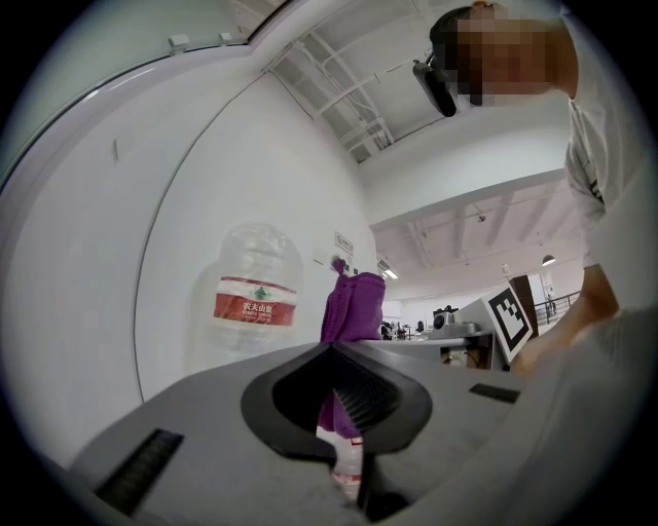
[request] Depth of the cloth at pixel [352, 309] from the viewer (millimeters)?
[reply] 132mm
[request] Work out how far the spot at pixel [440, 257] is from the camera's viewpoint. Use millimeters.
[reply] 4891mm
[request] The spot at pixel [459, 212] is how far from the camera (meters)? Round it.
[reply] 2.82m
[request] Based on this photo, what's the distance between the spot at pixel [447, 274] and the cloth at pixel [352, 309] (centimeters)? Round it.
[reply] 671cm
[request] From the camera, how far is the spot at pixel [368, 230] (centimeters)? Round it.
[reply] 173cm
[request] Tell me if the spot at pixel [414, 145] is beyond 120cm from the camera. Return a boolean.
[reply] true
